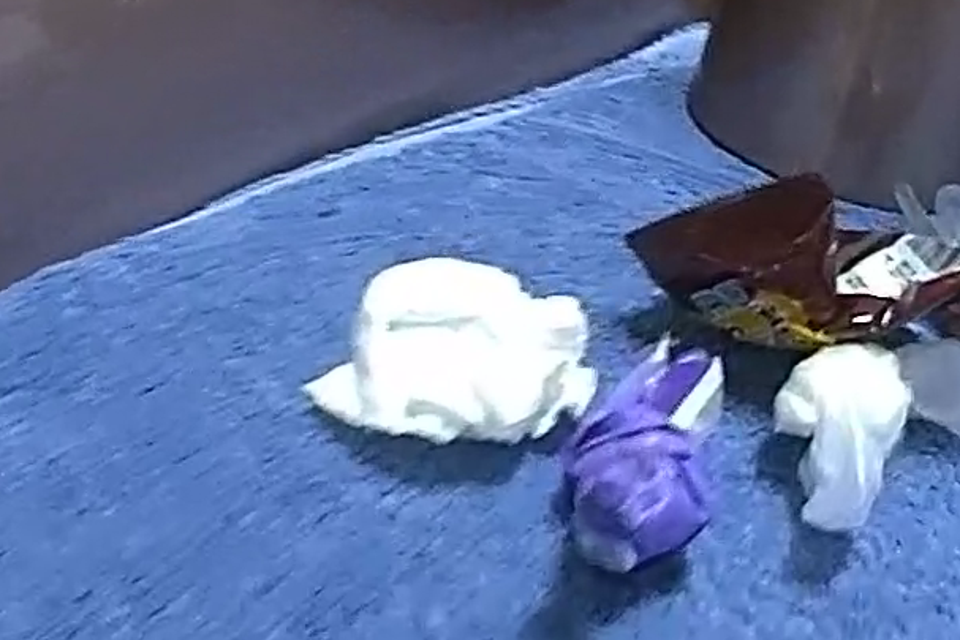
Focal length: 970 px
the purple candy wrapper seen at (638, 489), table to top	0.030 m.
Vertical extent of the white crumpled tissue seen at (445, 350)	0.029 m.
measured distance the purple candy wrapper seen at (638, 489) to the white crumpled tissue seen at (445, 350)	0.067 m.
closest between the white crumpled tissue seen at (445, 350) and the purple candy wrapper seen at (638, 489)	The purple candy wrapper.
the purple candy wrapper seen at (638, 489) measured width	0.032 m.
